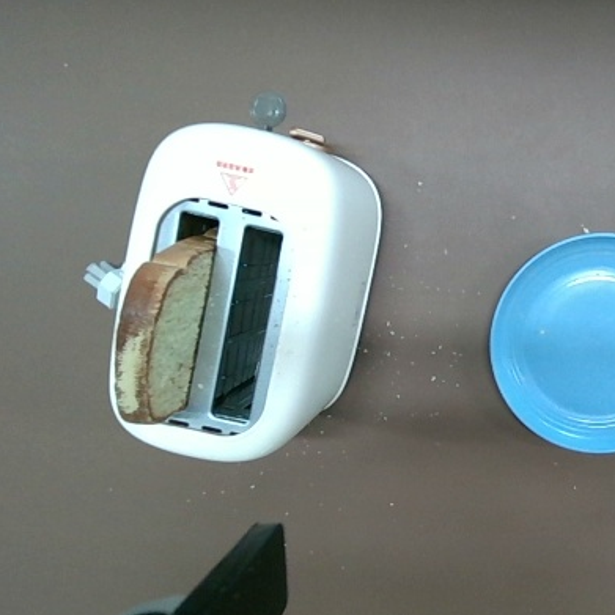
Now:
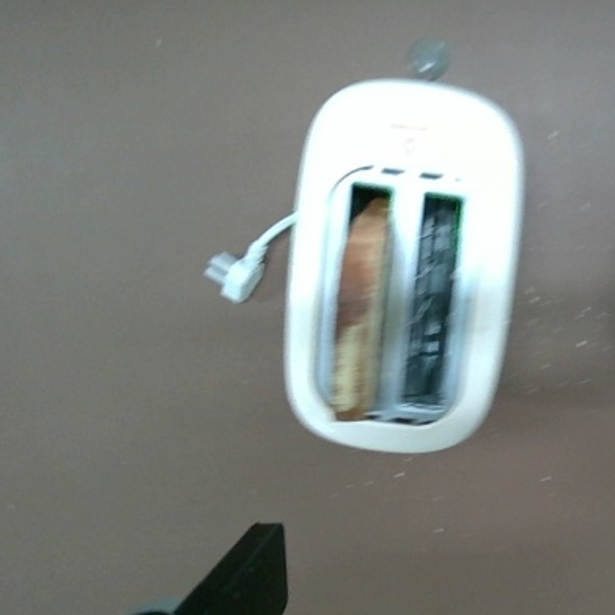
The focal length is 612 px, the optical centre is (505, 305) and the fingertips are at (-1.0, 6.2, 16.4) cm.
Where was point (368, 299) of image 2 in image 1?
[155, 314]
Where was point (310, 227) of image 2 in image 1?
[139, 247]
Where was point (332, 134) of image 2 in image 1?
[167, 166]
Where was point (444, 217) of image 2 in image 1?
[273, 249]
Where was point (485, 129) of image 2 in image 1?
[306, 174]
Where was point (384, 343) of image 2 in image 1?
[198, 358]
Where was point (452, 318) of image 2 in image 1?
[265, 340]
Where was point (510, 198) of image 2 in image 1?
[327, 238]
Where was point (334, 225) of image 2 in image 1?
[161, 247]
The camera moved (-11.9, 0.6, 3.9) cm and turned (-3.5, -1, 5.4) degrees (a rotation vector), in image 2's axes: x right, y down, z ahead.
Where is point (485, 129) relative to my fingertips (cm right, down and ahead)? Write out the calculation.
Match in image 1: (306, 174)
Lens distortion: small
Corrected for the turn = (306, 174) rotated by (3.5, 1, -5.4) degrees = (302, 154)
Disparity in x = 302 - 485 = -183 px
Pixels from centre = 302 - 505 = -203 px
Depth = (focal length * move right - pixels from centre * move ahead) / disparity = (612 * (-11.9) - (-203) * 3.9) / (-183) = (-7282.8 - (-791.7)) / (-183) = -6491.1 / (-183) = 35.5 cm
Right of the camera = (x - centre x) * depth / focal length = (485 - 505) * 35.5 / 612 = -1.2 cm
Down from the camera = (y - centre y) * depth / focal length = (129 - 305) * 35.5 / 612 = -10.2 cm
From the fingertips = (right, down, depth) - fingertips = (-1.2, -10.2, 35.5) - (-1.0, 6.2, 16.4) = (-0.2, -16.4, 19.1) cm
Between the fingers? no
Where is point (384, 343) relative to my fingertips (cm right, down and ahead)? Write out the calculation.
Match in image 1: (198, 358)
Lens distortion: small
Corrected for the turn = (198, 358) rotated by (3.5, 1, -5.4) degrees = (217, 348)
Disparity in x = 217 - 384 = -167 px
Pixels from centre = 217 - 505 = -288 px
Depth = (focal length * move right - pixels from centre * move ahead) / disparity = (612 * (-11.9) - (-288) * 3.9) / (-167) = (-7282.8 - (-1123.2)) / (-167) = -6159.6 / (-167) = 36.9 cm
Right of the camera = (x - centre x) * depth / focal length = (384 - 505) * 36.9 / 612 = -7.3 cm
Down from the camera = (y - centre y) * depth / focal length = (343 - 305) * 36.9 / 612 = 2.3 cm
From the fingertips = (right, down, depth) - fingertips = (-7.3, 2.3, 36.9) - (-1.0, 6.2, 16.4) = (-6.3, -3.9, 20.5) cm
Between the fingers? no
